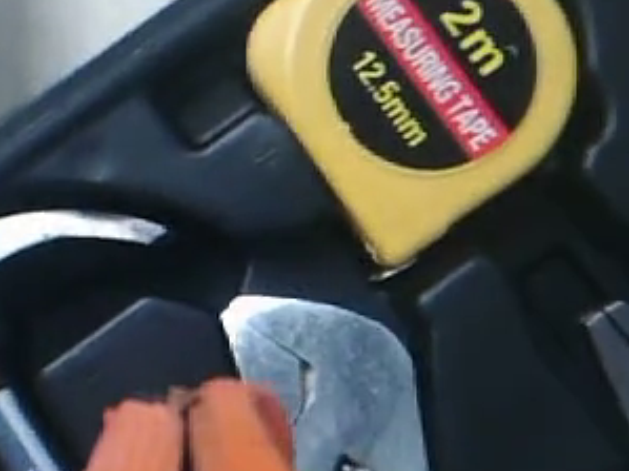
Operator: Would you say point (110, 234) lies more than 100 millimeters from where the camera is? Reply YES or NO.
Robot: YES
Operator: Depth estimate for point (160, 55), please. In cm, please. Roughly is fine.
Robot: 21
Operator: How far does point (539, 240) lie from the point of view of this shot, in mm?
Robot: 224
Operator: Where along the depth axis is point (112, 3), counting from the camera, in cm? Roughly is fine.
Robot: 24
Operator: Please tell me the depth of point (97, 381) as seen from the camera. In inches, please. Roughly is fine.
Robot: 8
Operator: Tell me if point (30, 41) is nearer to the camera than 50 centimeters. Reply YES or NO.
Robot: YES
